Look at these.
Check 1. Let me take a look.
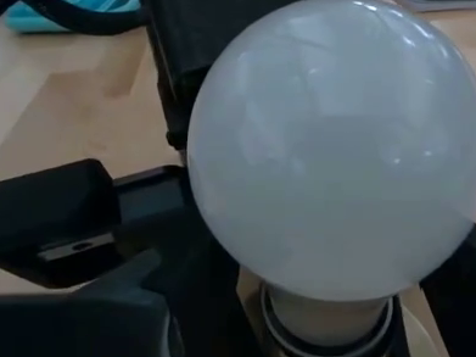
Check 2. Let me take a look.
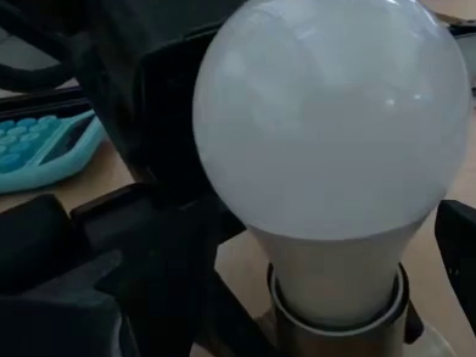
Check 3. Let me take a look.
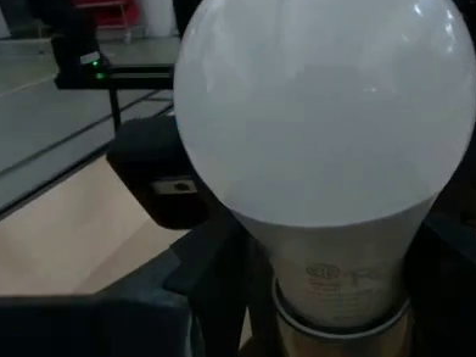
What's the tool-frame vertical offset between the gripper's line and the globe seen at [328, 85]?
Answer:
44 millimeters up
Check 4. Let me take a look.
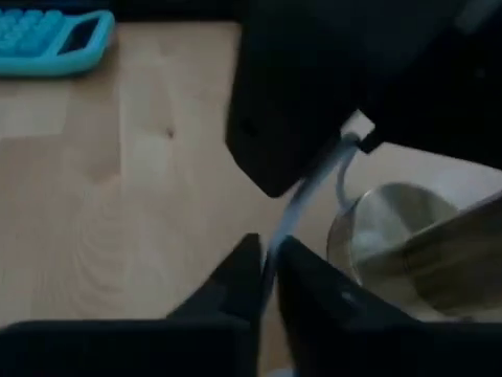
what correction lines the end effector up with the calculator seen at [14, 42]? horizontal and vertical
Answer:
207 millimeters left; 73 millimeters up
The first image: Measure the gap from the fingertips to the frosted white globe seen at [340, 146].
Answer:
51 millimeters
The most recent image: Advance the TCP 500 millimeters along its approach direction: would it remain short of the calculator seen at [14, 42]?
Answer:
no
